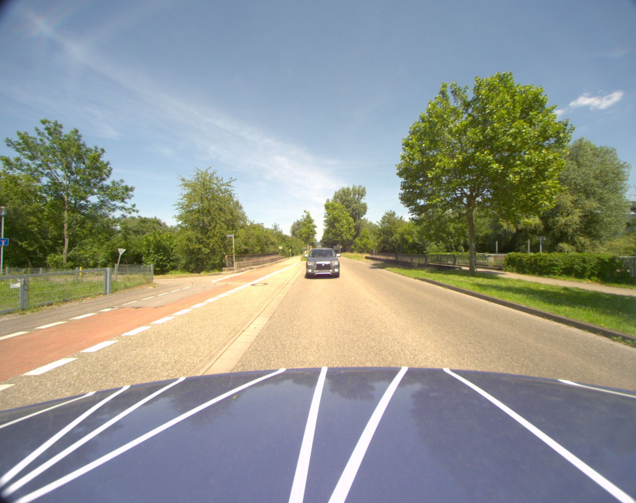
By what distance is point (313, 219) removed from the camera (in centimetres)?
5741

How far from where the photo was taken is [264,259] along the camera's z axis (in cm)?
2610

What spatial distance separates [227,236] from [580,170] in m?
35.0

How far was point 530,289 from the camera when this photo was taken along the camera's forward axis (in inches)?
437

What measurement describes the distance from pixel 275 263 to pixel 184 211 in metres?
10.6

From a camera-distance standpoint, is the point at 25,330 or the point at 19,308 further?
the point at 19,308

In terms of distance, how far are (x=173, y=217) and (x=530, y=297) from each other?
22.8 meters

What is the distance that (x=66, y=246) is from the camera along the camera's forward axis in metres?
25.3

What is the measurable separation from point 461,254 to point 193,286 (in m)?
32.1

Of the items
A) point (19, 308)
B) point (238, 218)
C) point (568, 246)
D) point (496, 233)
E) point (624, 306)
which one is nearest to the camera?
point (19, 308)

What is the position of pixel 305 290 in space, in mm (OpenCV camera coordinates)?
(-510, 1570, 9579)

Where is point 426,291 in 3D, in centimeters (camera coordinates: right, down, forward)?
(447, 164, 964)

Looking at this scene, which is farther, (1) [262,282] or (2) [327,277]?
(2) [327,277]

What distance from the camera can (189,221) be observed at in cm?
2070

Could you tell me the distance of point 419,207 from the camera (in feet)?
64.8

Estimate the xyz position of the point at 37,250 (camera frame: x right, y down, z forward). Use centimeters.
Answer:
(-2456, -11, 2153)

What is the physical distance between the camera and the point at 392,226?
72.6 m

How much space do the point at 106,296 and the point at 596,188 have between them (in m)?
41.2

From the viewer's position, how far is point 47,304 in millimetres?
7902

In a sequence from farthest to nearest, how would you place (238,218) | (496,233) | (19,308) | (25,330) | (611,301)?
(496,233)
(238,218)
(611,301)
(19,308)
(25,330)

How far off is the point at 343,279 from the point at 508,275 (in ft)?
47.6

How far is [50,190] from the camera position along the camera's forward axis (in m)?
23.3

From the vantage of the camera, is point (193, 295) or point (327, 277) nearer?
point (193, 295)
